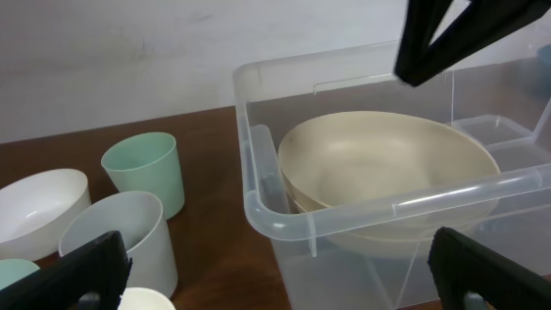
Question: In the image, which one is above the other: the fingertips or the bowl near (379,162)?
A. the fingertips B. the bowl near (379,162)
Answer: B

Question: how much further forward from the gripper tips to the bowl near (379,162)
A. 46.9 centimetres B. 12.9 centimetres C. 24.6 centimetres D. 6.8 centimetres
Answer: C

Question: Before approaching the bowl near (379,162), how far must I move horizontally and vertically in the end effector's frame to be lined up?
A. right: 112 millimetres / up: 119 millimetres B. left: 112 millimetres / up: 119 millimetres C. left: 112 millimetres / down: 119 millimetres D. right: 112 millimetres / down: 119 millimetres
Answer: D

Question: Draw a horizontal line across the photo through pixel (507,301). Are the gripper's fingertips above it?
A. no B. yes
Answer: B

